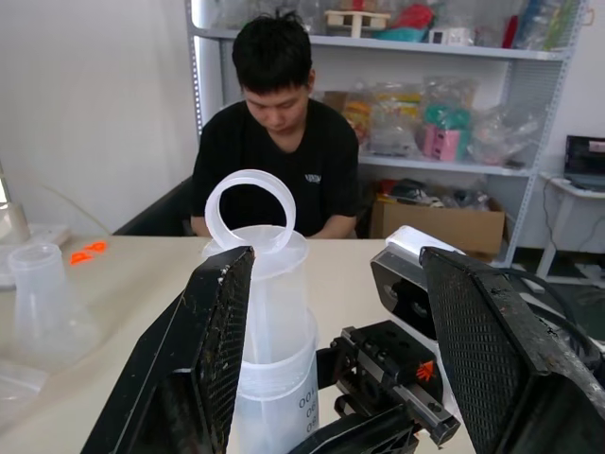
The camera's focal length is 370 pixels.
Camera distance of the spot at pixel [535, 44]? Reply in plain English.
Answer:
That's 58.6 inches.
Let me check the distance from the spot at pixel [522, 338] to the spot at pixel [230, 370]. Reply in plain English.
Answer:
~2.2 inches
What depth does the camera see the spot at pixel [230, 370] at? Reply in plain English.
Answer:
The depth is 3.0 inches.
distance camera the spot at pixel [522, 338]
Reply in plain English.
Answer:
2.5 inches from the camera.
